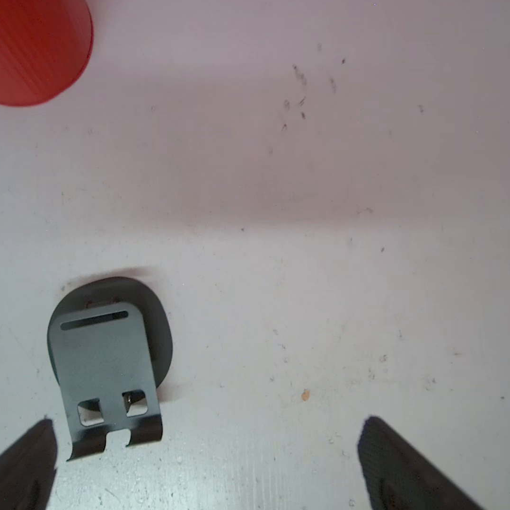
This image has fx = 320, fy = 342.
**Is the stand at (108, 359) on the gripper's right or left side? Tell me briefly.**
I'm going with left.

**How far must I push the gripper forward so the fingertips line up with the stand? (Unit: centimeters) Round it. Tell me briefly.**
Approx. 9 centimetres.

**Would moving the gripper 10 centimetres in its pointing direction leave it still before the cup? True or false?**
true

**Report the cup's offset above or below the gripper's aim line in the gripper's frame. (Unit: centimeters) Round it. Tell me briefly.**
Just 11 centimetres up.

**Is the cup on the left or right of the gripper as seen in the photo? Tell me briefly.**
left

